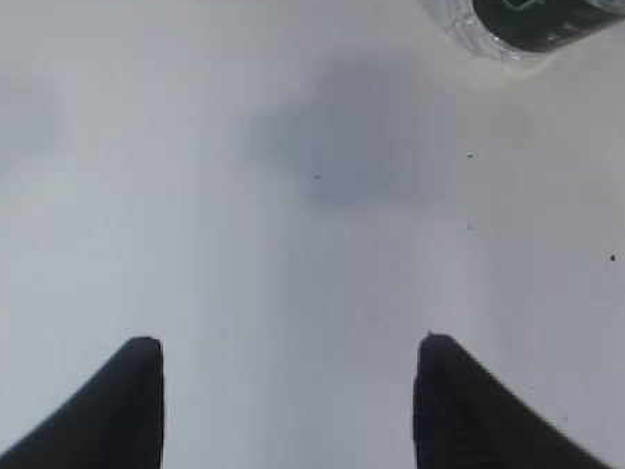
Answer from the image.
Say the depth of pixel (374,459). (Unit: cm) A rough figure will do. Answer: Approx. 31 cm.
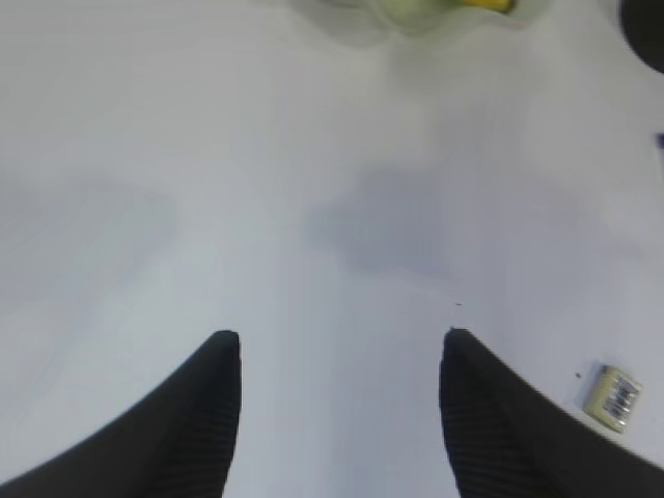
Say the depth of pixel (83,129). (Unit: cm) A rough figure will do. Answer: Approx. 30 cm.
